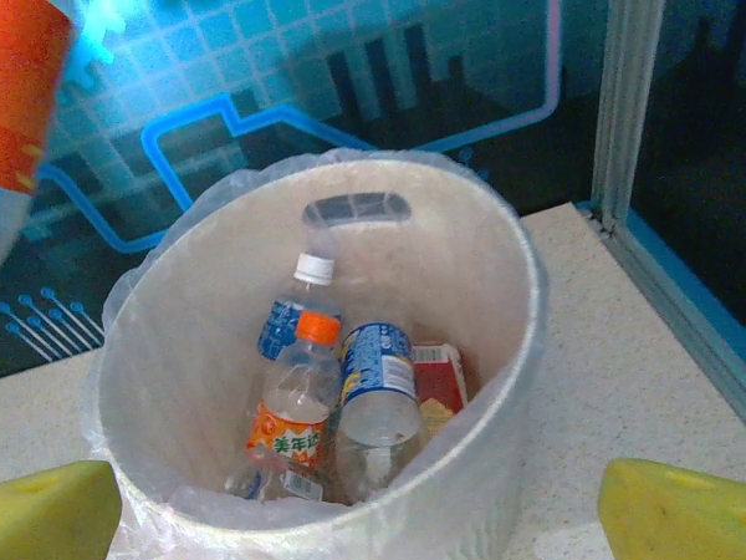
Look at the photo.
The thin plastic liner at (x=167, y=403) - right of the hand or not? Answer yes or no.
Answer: No
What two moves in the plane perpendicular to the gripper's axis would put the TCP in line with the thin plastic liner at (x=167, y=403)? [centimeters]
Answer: Shift 12.7 cm to the left and 13.5 cm down.
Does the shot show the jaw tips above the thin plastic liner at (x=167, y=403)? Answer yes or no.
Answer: No.
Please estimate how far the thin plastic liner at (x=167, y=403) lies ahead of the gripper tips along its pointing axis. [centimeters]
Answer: Something like 19.7 cm.
